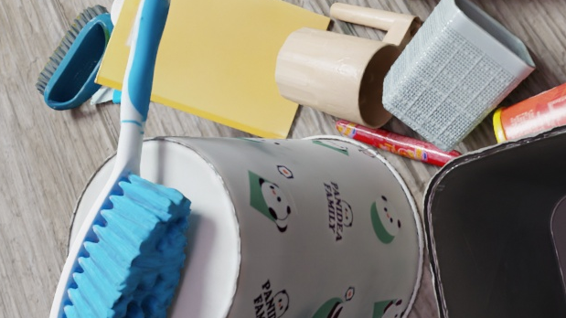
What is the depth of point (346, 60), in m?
0.791
